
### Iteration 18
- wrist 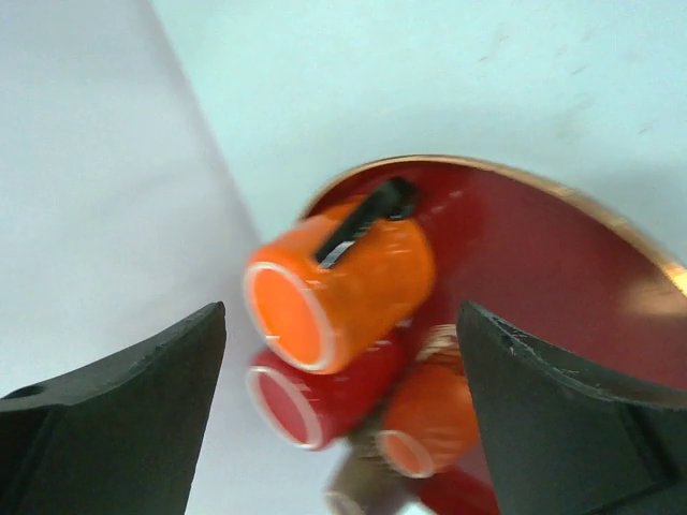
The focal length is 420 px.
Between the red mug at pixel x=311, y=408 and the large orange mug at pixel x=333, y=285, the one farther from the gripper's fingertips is the red mug.

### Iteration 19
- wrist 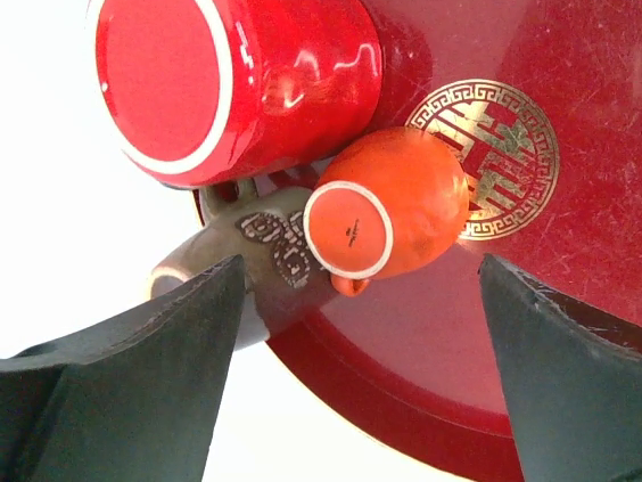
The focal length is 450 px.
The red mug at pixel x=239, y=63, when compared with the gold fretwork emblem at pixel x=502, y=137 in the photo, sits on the left.
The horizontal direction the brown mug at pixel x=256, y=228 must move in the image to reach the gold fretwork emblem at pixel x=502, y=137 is right.
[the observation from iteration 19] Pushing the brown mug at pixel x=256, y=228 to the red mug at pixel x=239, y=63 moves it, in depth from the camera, closer
